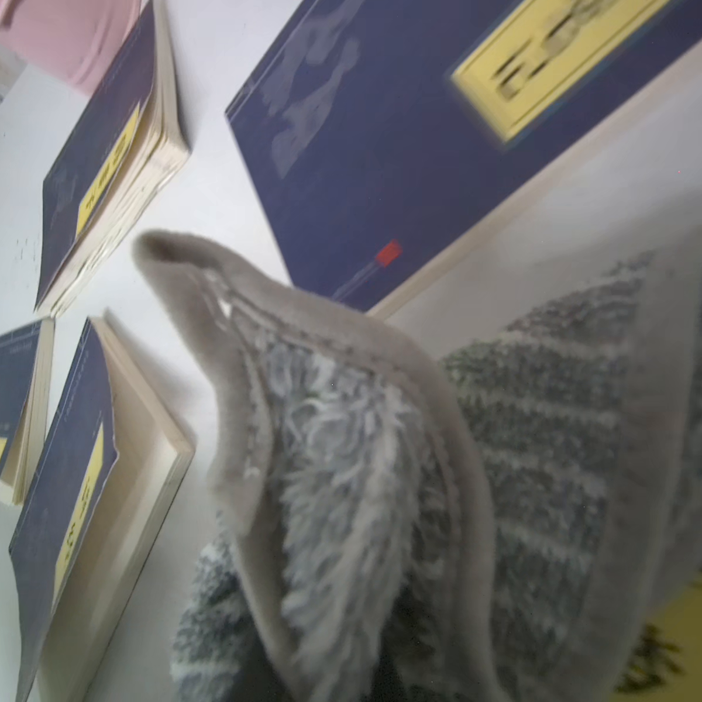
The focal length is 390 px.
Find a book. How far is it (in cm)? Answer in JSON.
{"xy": [124, 152], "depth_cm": 21.8}
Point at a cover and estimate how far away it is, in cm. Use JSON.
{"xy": [405, 108], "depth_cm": 12.3}
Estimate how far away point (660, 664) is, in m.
0.077
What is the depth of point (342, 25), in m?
0.143
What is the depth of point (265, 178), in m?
0.159
